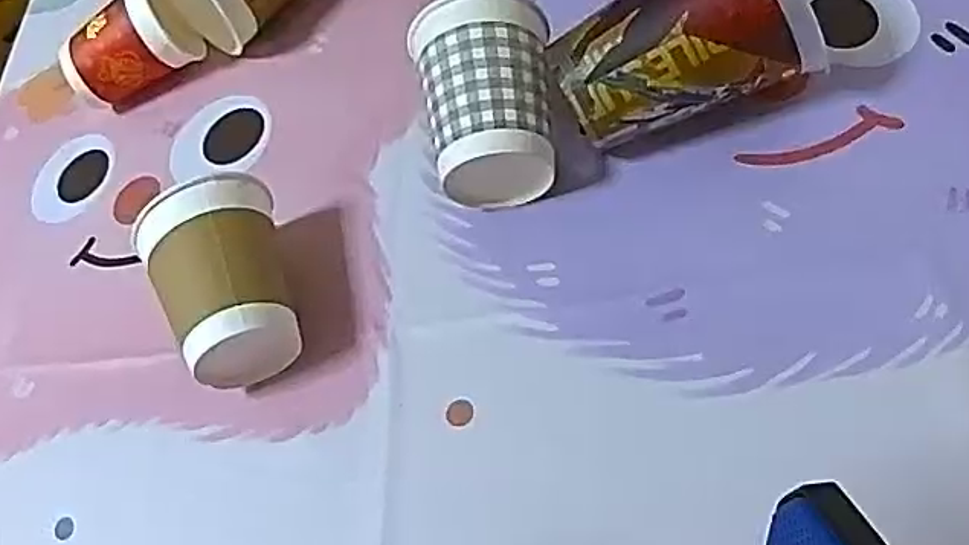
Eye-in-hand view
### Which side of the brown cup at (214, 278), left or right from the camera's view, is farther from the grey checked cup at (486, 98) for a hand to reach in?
Left

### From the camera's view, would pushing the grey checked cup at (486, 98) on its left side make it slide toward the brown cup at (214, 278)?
No

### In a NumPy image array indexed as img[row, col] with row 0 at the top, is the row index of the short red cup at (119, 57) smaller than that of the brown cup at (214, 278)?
Yes

